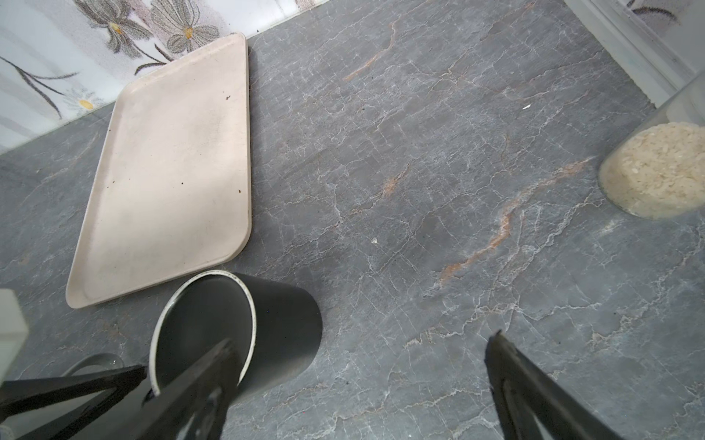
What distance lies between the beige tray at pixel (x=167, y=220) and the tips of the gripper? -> Estimated at 34.9 centimeters.
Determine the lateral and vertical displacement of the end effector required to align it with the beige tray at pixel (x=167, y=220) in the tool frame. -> Shift 25.4 centimeters to the left and 7.1 centimeters down.
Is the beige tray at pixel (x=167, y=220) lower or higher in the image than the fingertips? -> The beige tray at pixel (x=167, y=220) is higher in the image.
